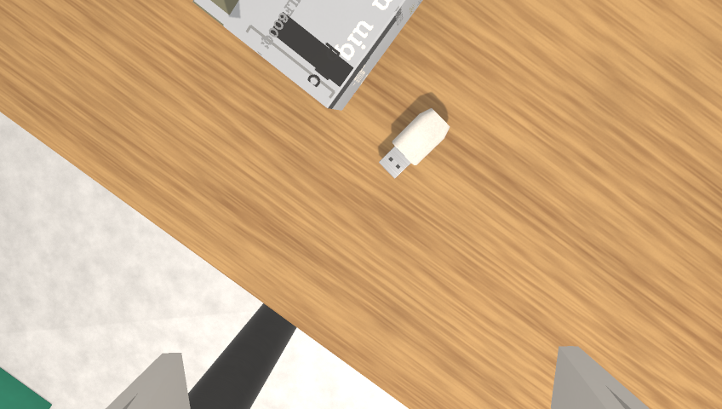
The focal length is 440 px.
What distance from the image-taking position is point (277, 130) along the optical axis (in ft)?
0.78

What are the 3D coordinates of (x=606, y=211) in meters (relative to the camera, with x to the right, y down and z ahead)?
(0.126, 0.004, 0.224)

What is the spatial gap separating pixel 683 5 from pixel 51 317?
1546 mm

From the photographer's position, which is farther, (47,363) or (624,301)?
(47,363)

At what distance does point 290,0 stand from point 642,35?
0.540ft

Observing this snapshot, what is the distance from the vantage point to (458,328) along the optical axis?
245 mm

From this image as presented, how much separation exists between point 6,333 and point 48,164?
1.785 feet

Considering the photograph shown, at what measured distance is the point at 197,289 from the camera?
118.8 centimetres

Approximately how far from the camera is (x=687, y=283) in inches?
8.88

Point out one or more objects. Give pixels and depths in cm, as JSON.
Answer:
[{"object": "plug", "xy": [415, 142], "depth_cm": 21.9}]

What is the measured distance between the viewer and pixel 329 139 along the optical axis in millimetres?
234

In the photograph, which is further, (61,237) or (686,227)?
(61,237)

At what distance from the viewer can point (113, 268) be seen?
3.963 feet

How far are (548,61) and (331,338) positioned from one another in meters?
0.19

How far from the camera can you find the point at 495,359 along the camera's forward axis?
246 mm

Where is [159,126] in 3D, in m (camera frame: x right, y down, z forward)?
(-0.113, -0.044, 0.244)

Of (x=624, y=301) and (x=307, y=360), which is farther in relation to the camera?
(x=307, y=360)

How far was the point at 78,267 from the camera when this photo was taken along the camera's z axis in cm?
122.1
